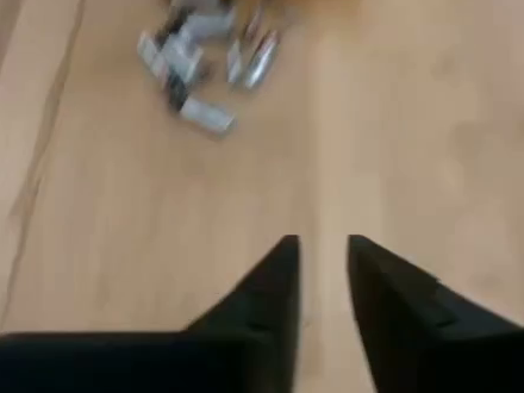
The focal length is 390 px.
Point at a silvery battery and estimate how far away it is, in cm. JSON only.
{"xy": [200, 112], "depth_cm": 28.2}
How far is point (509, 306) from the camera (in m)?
0.259
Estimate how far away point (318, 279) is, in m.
0.251
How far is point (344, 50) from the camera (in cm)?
32.0
